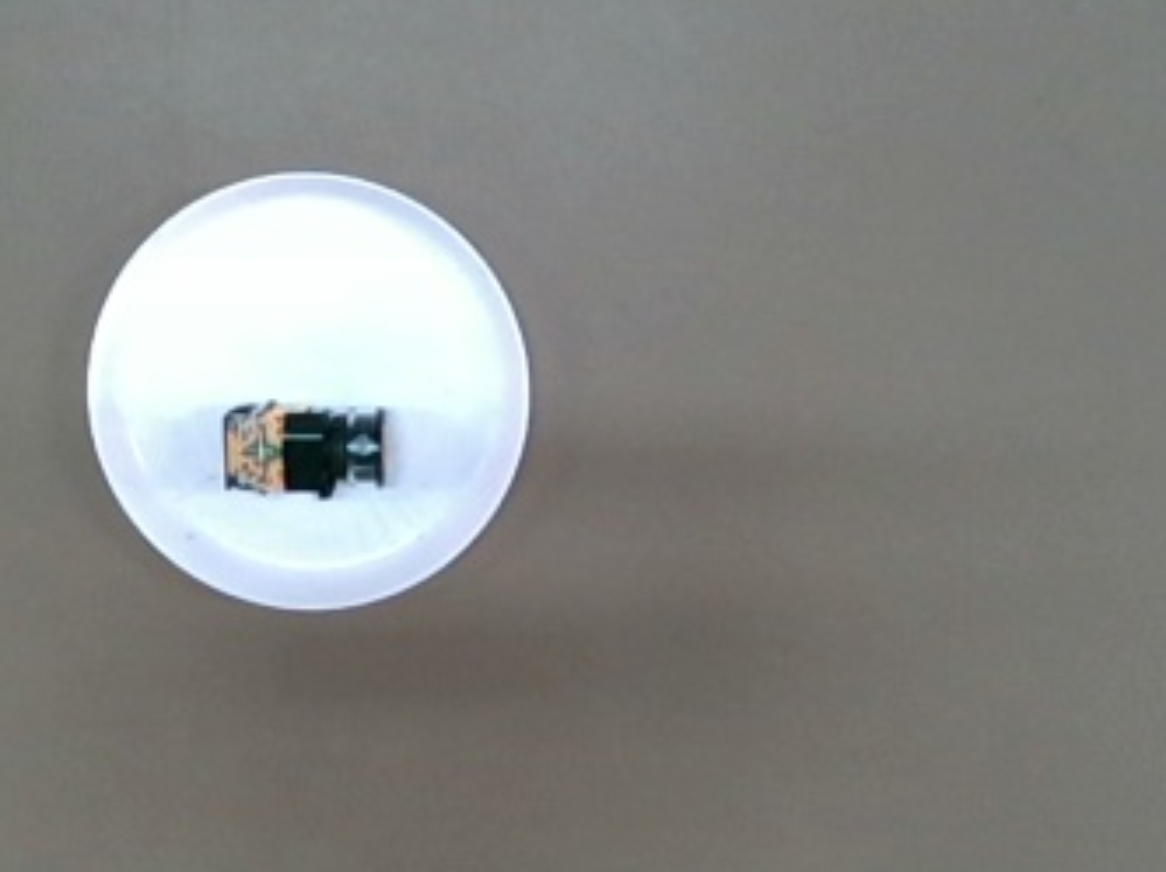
How wide is the white plate, so I know how far to open the claw? Tell me briefly. Probably around 18.4cm.
